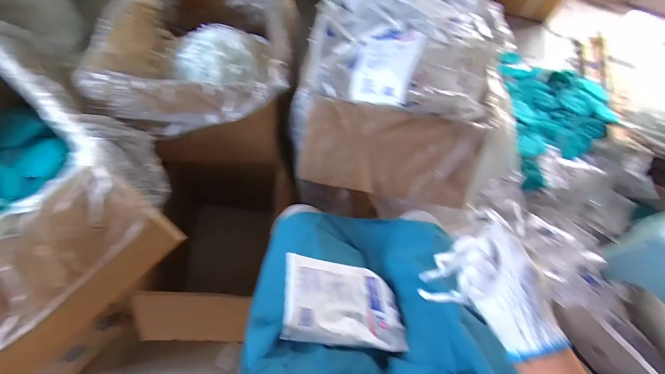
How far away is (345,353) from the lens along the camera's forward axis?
0.435m

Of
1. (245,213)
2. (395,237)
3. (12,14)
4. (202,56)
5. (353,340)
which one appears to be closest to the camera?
(353,340)

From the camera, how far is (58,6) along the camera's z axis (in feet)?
4.429

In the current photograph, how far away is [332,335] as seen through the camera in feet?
1.432

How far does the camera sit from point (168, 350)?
2.845 ft

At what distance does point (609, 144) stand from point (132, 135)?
1685 millimetres

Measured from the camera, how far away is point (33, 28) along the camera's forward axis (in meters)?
1.244

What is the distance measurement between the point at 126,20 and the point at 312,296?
0.876m

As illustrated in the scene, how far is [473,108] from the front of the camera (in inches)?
25.90

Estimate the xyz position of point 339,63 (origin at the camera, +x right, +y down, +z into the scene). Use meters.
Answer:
(0.016, -0.279, 0.696)

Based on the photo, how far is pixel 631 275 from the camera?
102.4 centimetres

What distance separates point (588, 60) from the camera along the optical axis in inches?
63.50

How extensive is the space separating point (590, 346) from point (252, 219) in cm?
111.9

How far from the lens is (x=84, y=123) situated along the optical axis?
22.98 inches

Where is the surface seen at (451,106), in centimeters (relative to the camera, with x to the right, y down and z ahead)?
(25.6, -17.2, 66.2)

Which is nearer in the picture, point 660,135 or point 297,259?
point 297,259

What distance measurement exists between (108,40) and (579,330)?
1.543 metres

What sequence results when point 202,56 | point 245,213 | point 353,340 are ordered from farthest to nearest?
point 245,213
point 202,56
point 353,340

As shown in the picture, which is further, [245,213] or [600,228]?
[600,228]

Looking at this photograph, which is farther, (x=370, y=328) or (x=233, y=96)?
(x=233, y=96)

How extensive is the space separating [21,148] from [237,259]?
0.627 metres

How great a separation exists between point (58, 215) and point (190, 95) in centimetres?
33.2

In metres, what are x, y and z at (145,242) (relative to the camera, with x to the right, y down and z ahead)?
(-0.320, 0.095, 0.528)
